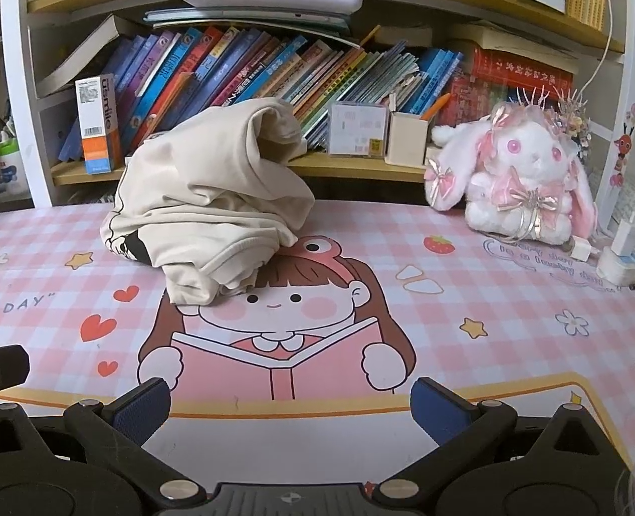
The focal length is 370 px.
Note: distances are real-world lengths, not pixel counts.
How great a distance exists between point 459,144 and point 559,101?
25.4 cm

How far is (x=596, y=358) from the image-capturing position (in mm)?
269

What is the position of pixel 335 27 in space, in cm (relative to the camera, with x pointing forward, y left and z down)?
(41.4, -2.8, -29.6)

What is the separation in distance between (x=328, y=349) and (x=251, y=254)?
9.9cm

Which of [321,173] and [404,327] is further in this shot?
[321,173]

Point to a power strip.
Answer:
(632, 259)

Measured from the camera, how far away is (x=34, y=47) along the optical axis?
0.382 m

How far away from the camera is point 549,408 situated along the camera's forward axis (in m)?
0.224

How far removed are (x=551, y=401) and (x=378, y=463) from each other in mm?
151

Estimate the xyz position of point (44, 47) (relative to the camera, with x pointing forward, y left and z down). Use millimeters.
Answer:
(412, 427, -357)

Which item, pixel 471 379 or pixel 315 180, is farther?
pixel 315 180

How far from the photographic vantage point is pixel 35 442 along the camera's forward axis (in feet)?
0.170

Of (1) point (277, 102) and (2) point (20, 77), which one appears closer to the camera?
(1) point (277, 102)

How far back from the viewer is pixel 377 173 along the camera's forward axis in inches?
19.92

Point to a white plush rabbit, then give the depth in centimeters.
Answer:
(521, 178), 40.6 centimeters

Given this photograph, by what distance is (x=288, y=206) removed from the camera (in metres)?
0.372

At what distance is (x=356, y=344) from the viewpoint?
27.5cm

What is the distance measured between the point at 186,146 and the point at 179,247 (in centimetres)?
8.6

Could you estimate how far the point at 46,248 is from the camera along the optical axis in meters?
0.369
